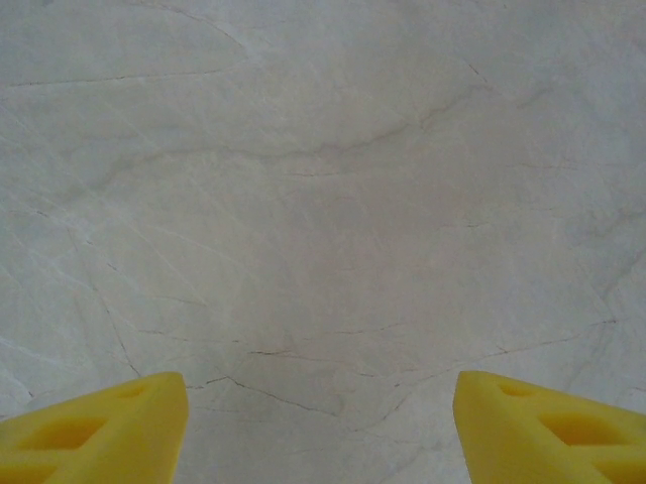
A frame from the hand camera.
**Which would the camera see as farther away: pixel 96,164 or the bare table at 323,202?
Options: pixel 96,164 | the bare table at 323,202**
the bare table at 323,202

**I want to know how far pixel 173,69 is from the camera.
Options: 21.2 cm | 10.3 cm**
21.2 cm

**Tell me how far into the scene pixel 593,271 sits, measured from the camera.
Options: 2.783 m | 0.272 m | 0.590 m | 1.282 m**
0.272 m

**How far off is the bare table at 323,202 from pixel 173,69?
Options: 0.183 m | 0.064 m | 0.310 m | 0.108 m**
0.108 m

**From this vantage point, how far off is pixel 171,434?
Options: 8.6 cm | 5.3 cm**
8.6 cm

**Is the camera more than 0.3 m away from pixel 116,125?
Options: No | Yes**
No

